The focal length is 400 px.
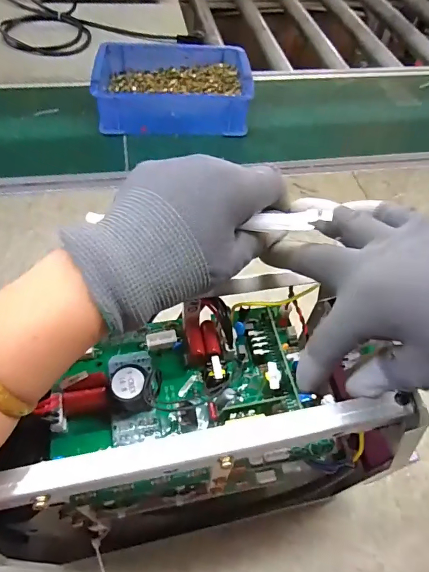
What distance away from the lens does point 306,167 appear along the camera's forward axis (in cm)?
74.3

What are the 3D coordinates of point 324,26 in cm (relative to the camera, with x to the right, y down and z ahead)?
(36.8, -86.6, 133.0)

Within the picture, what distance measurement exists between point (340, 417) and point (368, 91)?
0.870 meters

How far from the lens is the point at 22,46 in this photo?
3.114 ft

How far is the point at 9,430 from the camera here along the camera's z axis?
19.7cm

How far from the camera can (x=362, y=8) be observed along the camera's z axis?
1.389 metres

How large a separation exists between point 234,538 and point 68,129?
779 mm

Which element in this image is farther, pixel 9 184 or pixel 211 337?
pixel 9 184

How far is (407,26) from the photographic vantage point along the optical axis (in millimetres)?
1159

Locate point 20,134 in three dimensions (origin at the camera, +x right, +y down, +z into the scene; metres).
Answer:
(-0.380, -0.297, 0.782)

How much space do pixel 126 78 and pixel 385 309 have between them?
0.806m

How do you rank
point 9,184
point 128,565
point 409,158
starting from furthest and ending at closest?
point 409,158 → point 9,184 → point 128,565

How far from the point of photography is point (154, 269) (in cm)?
19.8

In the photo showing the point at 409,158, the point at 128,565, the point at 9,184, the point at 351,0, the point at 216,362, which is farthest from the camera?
the point at 351,0

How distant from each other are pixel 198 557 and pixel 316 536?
118 mm

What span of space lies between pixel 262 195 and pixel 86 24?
106.8 cm

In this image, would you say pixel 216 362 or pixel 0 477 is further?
pixel 216 362

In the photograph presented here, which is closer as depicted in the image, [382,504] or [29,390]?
[29,390]

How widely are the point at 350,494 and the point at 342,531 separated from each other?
0.037m

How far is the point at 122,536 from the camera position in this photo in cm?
37.6

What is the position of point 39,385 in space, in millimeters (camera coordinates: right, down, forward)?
(-84, 48, 192)

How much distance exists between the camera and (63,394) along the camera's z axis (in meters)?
0.254

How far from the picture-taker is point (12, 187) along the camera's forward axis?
685 mm
